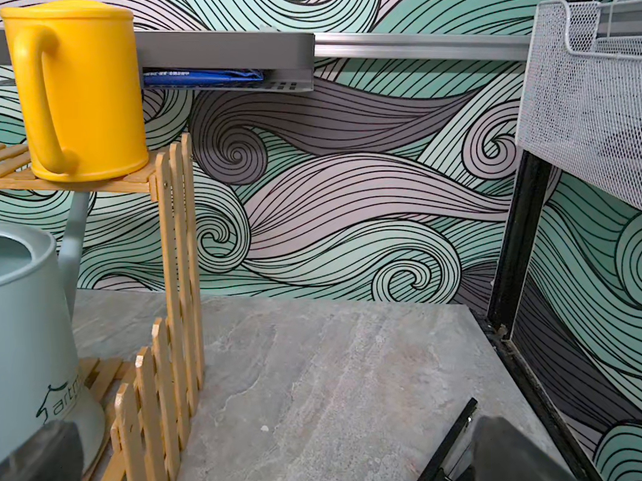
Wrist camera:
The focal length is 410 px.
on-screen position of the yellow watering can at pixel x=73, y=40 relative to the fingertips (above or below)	above
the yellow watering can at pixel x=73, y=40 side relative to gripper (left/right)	left
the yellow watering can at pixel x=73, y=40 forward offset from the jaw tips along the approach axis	24.4 cm
